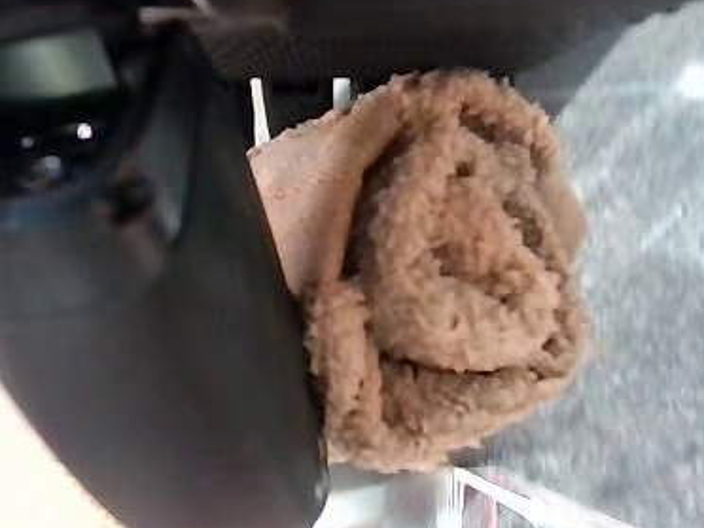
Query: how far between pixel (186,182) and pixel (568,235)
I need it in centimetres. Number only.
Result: 5.5
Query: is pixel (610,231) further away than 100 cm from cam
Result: No
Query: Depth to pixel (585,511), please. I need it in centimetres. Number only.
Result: 46.2
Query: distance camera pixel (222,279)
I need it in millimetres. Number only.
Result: 69
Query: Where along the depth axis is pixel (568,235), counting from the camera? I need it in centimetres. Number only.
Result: 8.5
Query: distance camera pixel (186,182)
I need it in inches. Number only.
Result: 2.4
